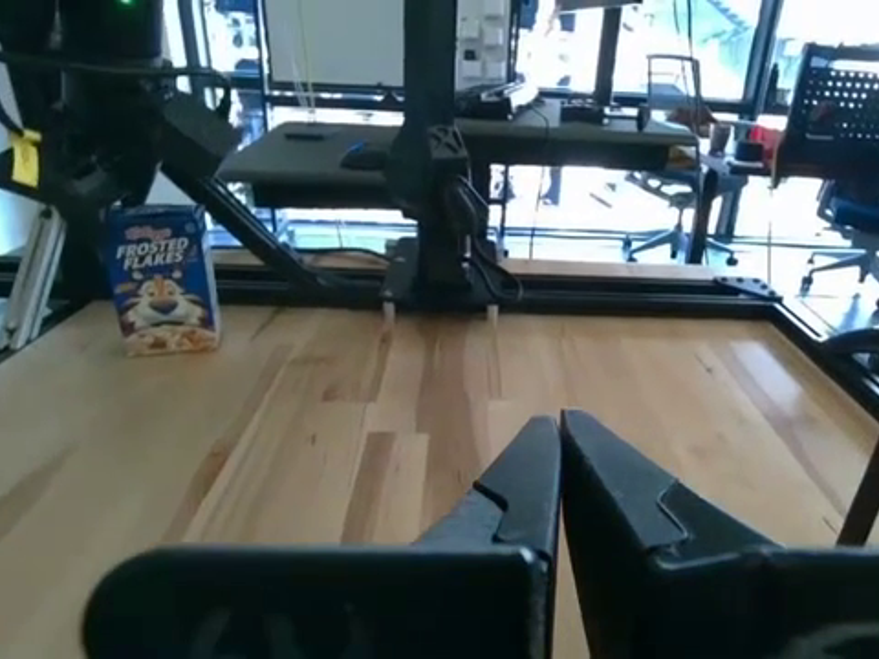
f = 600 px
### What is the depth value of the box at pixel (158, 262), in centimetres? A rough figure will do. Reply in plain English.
The estimated depth of the box at pixel (158, 262) from the camera is 49 centimetres.

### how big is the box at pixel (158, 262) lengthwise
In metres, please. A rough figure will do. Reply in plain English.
Along its longest axis, the box at pixel (158, 262) measures 0.13 metres.

